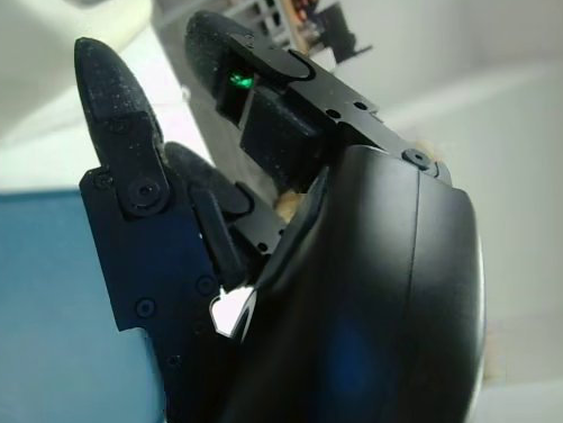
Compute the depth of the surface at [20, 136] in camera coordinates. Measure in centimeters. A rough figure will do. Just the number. 26
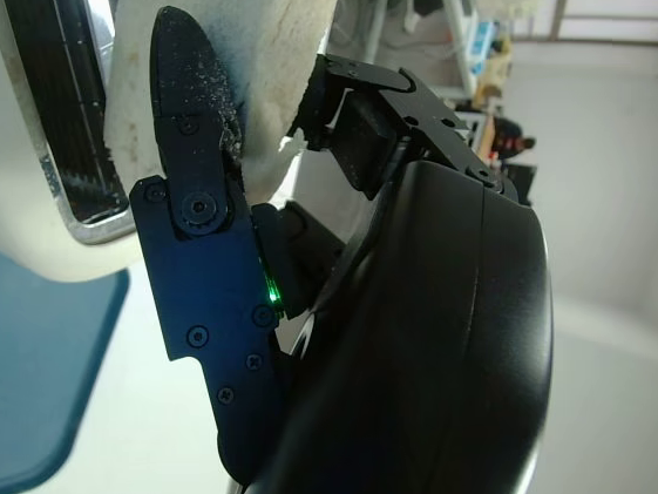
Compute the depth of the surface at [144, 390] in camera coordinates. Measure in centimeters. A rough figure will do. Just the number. 42
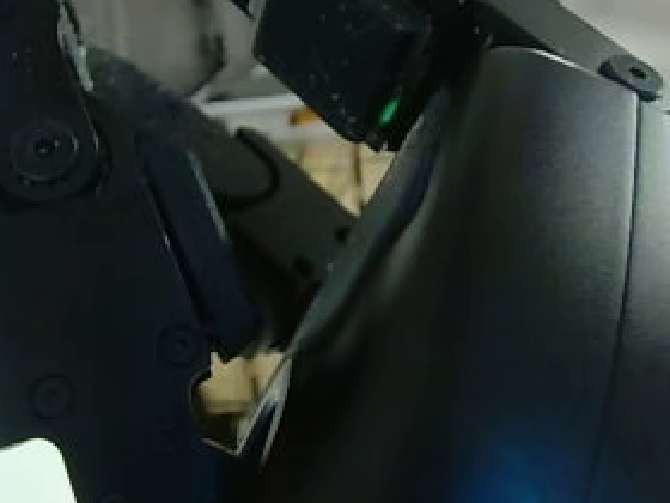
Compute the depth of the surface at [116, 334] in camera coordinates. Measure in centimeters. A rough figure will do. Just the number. 7
